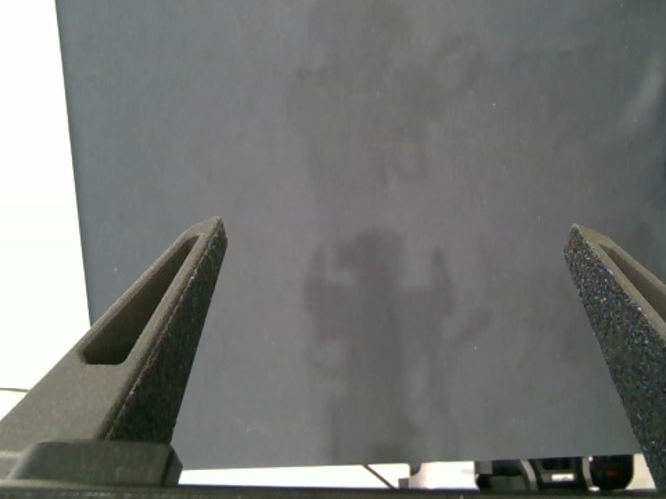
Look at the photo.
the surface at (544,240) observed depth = 395 mm
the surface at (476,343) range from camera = 406 mm
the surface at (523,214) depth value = 395 mm
